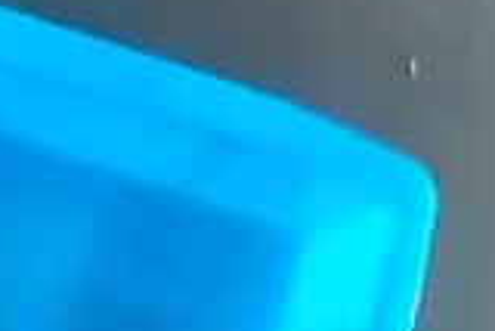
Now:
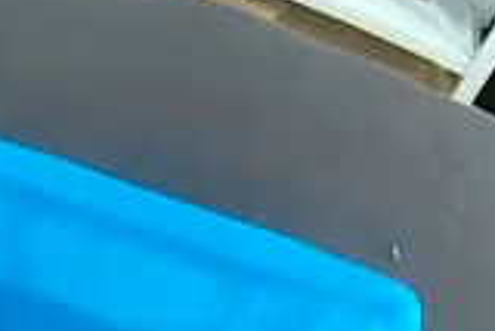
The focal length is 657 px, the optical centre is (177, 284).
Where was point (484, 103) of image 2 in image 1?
out of view
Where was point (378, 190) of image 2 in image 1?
out of view
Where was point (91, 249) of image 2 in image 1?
[45, 102]
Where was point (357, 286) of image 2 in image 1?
[363, 165]
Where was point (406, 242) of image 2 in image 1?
[425, 57]
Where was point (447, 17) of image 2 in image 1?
out of view
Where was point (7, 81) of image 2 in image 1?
out of view
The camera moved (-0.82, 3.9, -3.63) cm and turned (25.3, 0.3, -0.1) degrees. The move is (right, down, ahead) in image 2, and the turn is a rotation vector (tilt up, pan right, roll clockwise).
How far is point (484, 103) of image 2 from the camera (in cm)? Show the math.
Match in image 1: out of view, so can't triangulate
Depth ≈ 144.0 cm
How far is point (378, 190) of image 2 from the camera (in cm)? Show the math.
Match in image 1: out of view, so can't triangulate
Depth ≈ 30.4 cm
